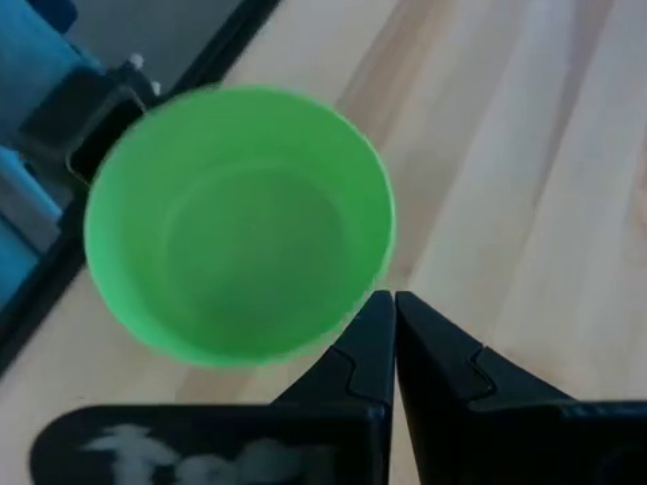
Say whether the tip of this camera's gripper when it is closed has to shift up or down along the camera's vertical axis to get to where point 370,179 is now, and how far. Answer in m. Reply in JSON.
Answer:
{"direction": "up", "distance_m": 0.045}

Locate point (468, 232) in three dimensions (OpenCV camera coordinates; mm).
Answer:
(74, -5, 217)

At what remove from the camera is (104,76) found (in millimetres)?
183

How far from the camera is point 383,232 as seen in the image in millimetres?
174

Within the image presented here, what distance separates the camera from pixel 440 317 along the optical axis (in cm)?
8.7

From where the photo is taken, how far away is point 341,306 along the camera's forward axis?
0.175m

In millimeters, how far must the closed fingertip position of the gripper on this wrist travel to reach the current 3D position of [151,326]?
102

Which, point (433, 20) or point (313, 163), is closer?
point (313, 163)

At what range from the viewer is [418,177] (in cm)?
22.7

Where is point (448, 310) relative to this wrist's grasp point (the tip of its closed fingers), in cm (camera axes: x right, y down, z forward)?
(3.9, 1.4, 9.7)

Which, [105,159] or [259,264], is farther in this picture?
[259,264]

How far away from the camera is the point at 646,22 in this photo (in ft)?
0.866

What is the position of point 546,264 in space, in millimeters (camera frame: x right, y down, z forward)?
(113, 11, 212)

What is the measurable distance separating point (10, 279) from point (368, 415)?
8.94 inches

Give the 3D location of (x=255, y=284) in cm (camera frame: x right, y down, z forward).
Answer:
(-3.1, 1.9, 20.6)

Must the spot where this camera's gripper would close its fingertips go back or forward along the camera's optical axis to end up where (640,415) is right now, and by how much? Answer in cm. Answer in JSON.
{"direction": "back", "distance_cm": 7.5}

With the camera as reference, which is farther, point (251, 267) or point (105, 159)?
point (251, 267)

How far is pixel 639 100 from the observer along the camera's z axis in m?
0.244

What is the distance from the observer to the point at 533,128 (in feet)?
0.778

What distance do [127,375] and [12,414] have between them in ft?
0.153

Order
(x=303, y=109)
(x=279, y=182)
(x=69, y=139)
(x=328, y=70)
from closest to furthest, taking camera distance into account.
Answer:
(x=69, y=139)
(x=303, y=109)
(x=279, y=182)
(x=328, y=70)

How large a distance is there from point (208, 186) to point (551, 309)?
0.585 ft

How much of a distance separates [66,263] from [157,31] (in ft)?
0.465

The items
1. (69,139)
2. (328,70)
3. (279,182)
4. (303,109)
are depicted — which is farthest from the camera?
(328,70)

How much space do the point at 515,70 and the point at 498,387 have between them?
0.243 m

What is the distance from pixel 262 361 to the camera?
0.154 metres

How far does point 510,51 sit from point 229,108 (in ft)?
0.567
